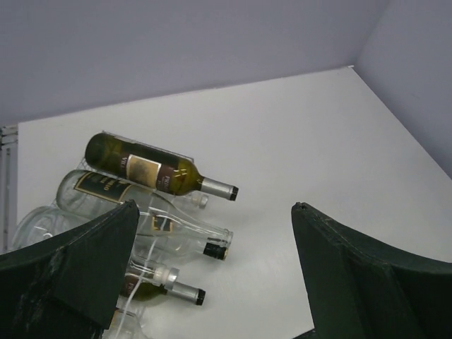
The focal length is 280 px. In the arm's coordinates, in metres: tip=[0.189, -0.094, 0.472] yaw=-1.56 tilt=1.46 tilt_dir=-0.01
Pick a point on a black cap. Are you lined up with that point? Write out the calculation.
Black cap: at (212, 250)
Going straight down, the gripper lands at: (198, 313)
Offset right in the image ≈ 0.023 m
Offset up in the image ≈ 0.108 m
Image right, in the arm's axes = (cos(yaw), sin(yaw)) = (cos(-1.56), sin(-1.56)) = (0.011, -1.000)
Image up, in the arm's axes = (-sin(yaw), cos(yaw)) = (1.000, 0.011)
Move = offset right · image right + offset up · image up = 0.023 · (0.011, -1.000) + 0.108 · (1.000, 0.011) = (0.108, -0.022) m
Target = tip + move = (0.189, -0.094) + (0.108, -0.022) = (0.297, -0.116) m
Length of the move = √(0.108² + (-0.022)²) = 0.110 m
Lined up (within 0.02 m)? 0.110 ≥ 0.02, so no
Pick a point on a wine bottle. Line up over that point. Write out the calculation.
Wine bottle: at (152, 167)
Going straight down, the gripper lands at: (198, 313)
Offset right in the image ≈ -0.096 m
Offset up in the image ≈ 0.216 m
Image right, in the arm's axes = (cos(yaw), sin(yaw)) = (cos(-1.56), sin(-1.56)) = (0.011, -1.000)
Image up, in the arm's axes = (-sin(yaw), cos(yaw)) = (1.000, 0.011)
Move = offset right · image right + offset up · image up = -0.096 · (0.011, -1.000) + 0.216 · (1.000, 0.011) = (0.215, 0.098) m
Target = tip + move = (0.189, -0.094) + (0.215, 0.098) = (0.404, 0.004) m
Length of the move = √(0.215² + 0.098²) = 0.236 m
Lined up to begin with (within 0.02 m)? 0.236 ≥ 0.02, so no
